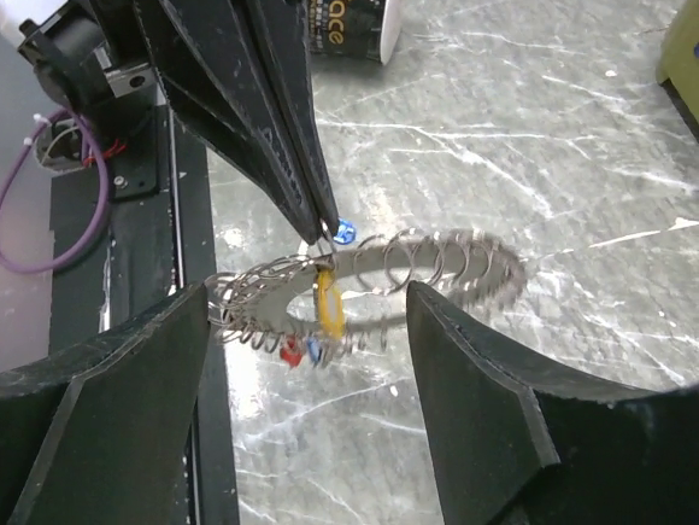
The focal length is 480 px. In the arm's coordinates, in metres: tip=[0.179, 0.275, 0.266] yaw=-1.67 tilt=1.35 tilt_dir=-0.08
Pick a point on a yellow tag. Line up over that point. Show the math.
Yellow tag: at (328, 284)
Going straight down, the gripper lands at: (350, 404)
Error right in the image ≈ 0.005 m (measured in the arm's xy plane; from this camera angle, the point appears left of the landing spot)
Error up in the image ≈ 0.014 m
Image right, in the arm's axes = (cos(yaw), sin(yaw)) = (cos(-1.67), sin(-1.67)) = (-0.099, -0.995)
Image up, in the arm's axes = (-sin(yaw), cos(yaw)) = (0.995, -0.099)
Move = error right · image right + error up · image up = 0.005 · (-0.099, -0.995) + 0.014 · (0.995, -0.099) = (0.013, -0.006) m
Target = tip + move = (0.179, 0.275) + (0.013, -0.006) = (0.192, 0.269) m
Distance to move = √(0.013² + (-0.006)²) = 0.014 m
Lined up before the move (within 0.02 m)? 0.014 < 0.02, so yes
